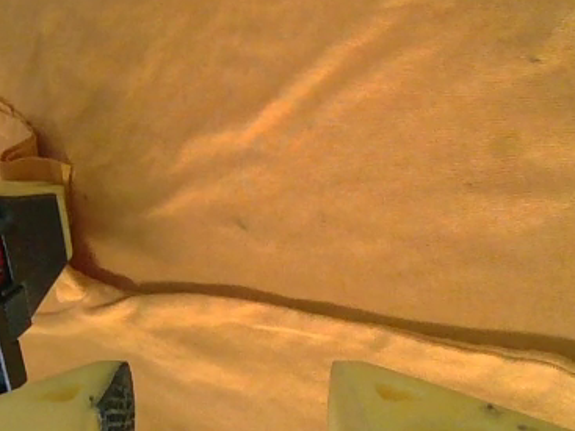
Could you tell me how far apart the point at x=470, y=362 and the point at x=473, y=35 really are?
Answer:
89 millimeters
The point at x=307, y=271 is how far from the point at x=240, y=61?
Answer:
78 millimeters
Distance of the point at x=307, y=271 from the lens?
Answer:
216 millimeters
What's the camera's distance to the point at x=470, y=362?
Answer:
179 millimeters
